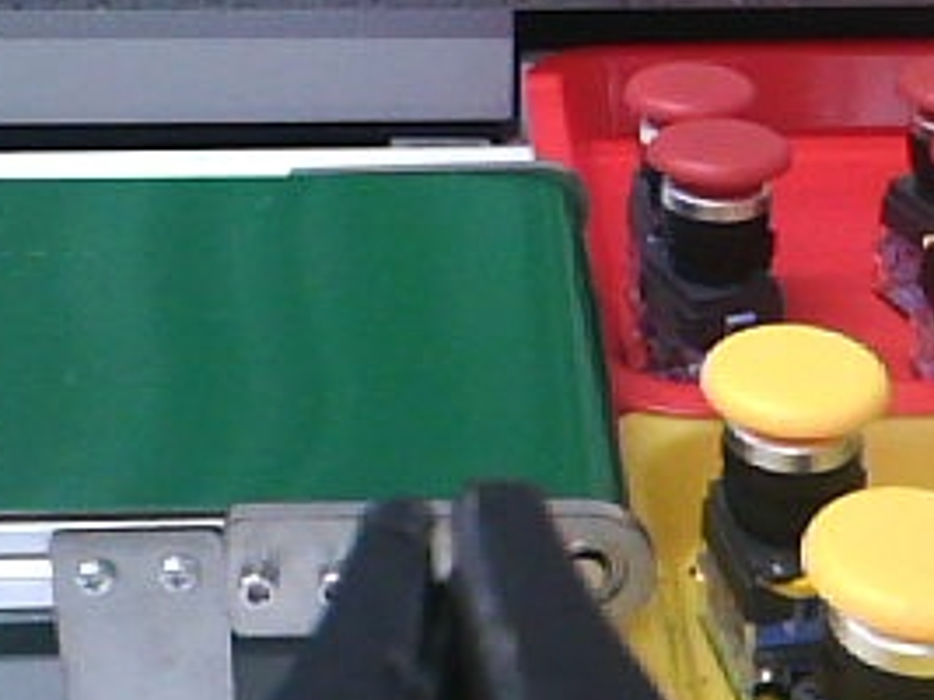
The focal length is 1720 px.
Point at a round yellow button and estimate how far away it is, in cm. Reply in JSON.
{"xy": [907, 561], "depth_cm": 30.2}
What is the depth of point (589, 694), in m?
0.085
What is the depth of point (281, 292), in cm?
40.6
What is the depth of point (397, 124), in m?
0.656
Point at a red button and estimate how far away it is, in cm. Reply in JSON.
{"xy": [711, 159], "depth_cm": 45.3}
